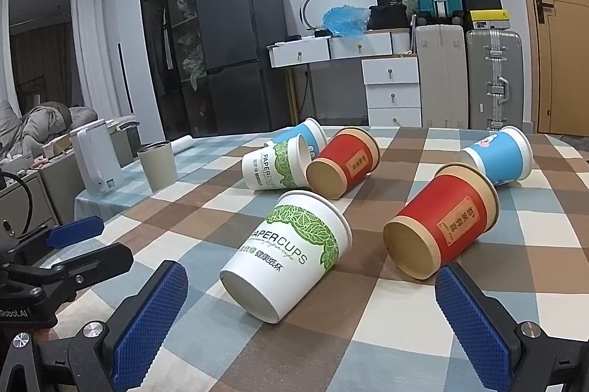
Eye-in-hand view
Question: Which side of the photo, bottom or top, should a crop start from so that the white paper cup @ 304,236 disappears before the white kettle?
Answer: bottom

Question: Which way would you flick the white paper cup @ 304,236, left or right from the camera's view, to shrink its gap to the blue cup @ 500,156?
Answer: right

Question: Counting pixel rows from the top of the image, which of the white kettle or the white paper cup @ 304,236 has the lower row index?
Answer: the white kettle

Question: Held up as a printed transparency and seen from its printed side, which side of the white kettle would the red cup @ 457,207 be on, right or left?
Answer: right

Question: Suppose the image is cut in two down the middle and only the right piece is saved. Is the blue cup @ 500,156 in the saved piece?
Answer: yes

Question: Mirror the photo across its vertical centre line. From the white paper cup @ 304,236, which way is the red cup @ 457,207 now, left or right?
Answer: left

